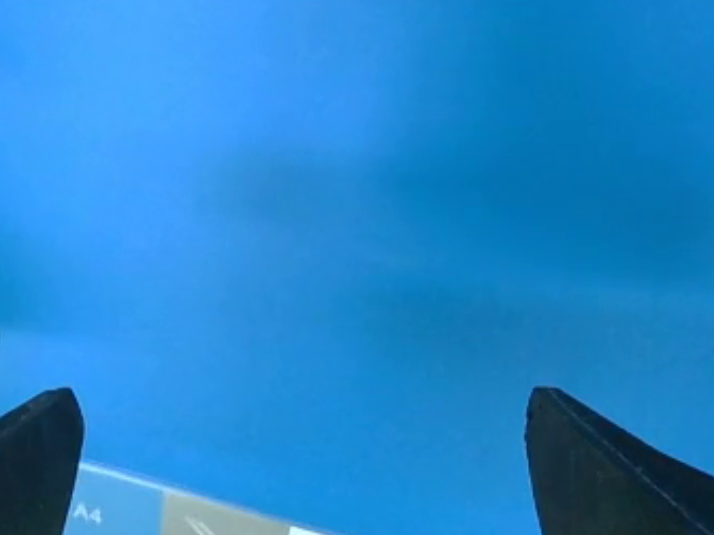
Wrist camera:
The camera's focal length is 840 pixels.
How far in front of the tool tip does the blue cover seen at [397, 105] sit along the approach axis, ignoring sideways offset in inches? 3.3 inches.
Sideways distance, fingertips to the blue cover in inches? 0.9 inches to the right.
